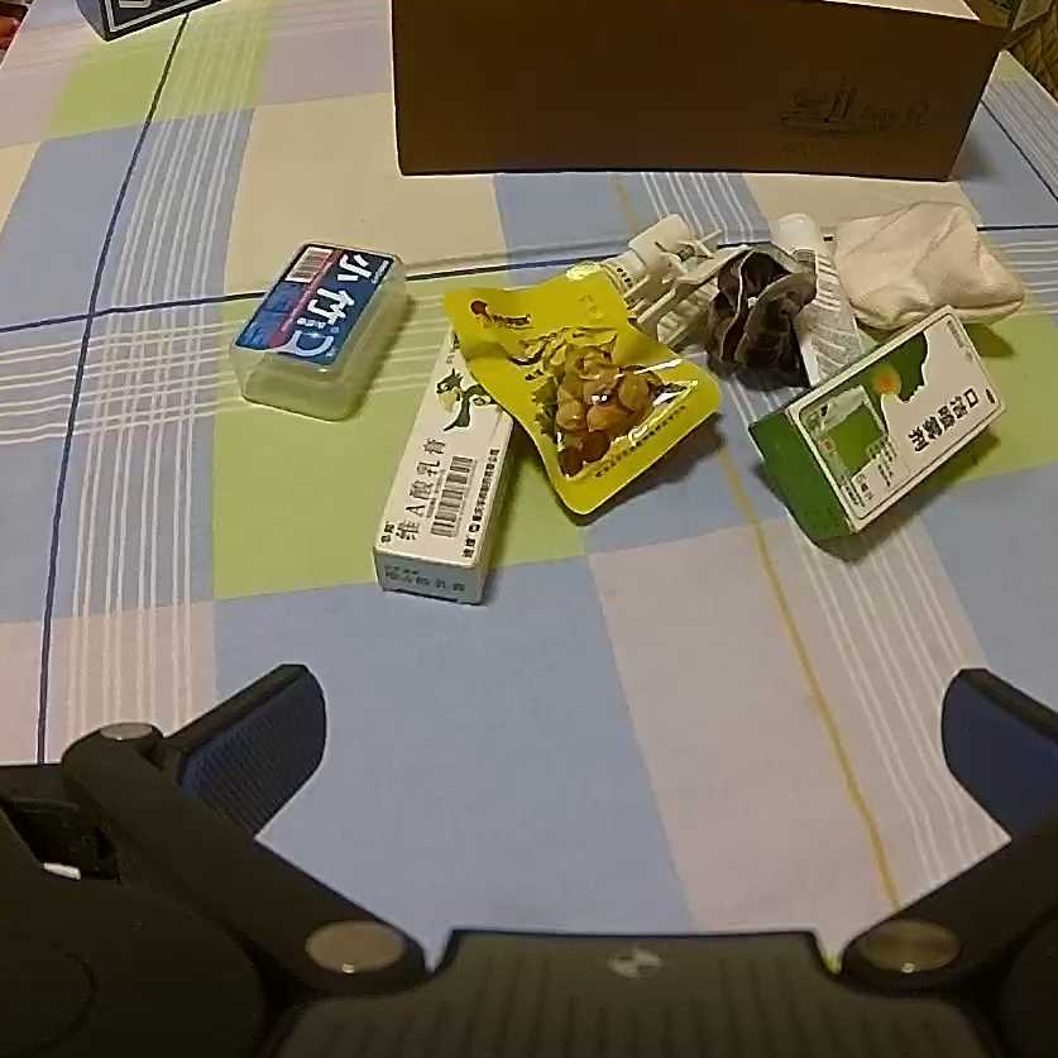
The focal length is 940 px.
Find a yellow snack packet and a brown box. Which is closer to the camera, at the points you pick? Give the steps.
Yellow snack packet: at (563, 355), depth ≈ 39.0 cm
Brown box: at (583, 14), depth ≈ 44.1 cm
Compare the depths: 39.0 < 44.1
Answer: yellow snack packet
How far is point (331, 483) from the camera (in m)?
0.379
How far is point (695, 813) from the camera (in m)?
0.310
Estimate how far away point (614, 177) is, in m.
0.527
